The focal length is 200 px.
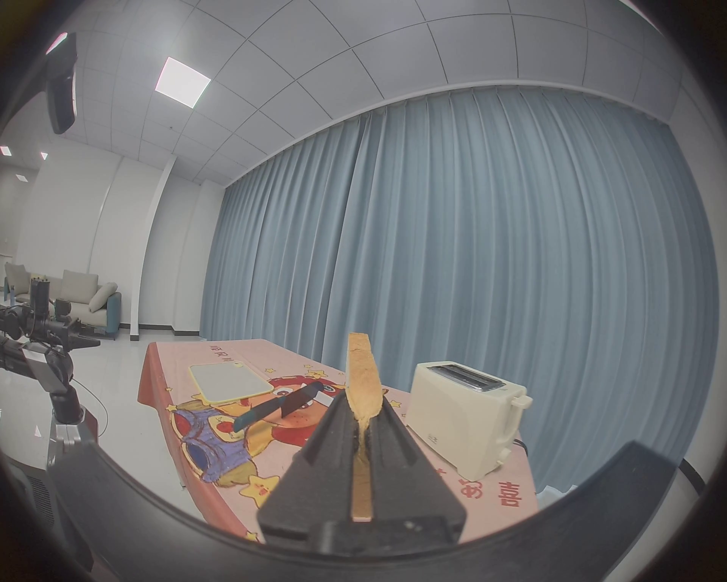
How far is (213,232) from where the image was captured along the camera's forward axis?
3.088 meters

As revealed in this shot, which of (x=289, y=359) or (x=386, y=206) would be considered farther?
(x=386, y=206)

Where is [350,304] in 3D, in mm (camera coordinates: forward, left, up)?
(1392, 90, -98)

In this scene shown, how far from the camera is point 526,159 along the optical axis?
0.858 meters

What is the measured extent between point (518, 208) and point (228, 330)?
3.173m

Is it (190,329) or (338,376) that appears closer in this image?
(338,376)

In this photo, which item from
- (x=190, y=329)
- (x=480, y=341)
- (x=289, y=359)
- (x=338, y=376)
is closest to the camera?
(x=338, y=376)

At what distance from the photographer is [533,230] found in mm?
843

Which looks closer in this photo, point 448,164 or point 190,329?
point 448,164

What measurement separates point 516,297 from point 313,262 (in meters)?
1.396

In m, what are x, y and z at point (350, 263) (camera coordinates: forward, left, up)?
(1.403, 0.091, 0.192)

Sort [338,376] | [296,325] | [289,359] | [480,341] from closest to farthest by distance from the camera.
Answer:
[338,376]
[289,359]
[480,341]
[296,325]

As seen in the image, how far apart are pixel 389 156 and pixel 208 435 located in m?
1.799

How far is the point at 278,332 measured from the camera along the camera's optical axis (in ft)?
5.637

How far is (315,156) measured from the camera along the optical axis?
1.817 meters

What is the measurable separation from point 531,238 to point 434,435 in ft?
3.594

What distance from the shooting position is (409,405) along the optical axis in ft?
1.353

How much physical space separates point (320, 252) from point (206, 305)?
107.82 inches

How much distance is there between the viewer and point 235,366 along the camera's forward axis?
586 millimetres

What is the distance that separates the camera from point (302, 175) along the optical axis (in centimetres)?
184.0

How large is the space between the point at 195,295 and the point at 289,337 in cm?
277.5

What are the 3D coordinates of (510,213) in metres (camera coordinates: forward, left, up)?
(0.912, -0.838, 0.440)

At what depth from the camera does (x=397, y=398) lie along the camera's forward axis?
55.9cm
